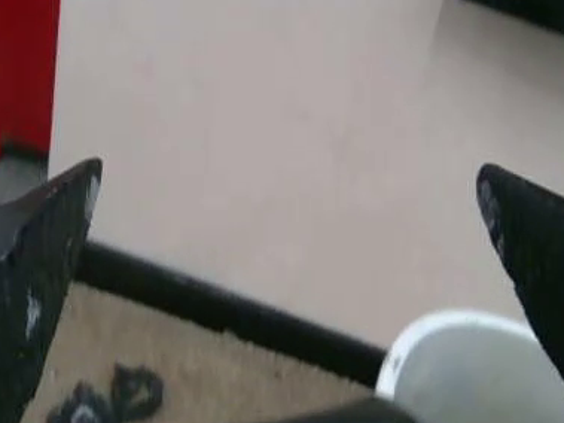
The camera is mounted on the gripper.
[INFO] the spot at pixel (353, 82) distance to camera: 20.9 in
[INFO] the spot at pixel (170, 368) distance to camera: 23.3 in
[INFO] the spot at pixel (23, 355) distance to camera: 3.4 in
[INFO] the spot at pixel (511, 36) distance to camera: 20.0 in
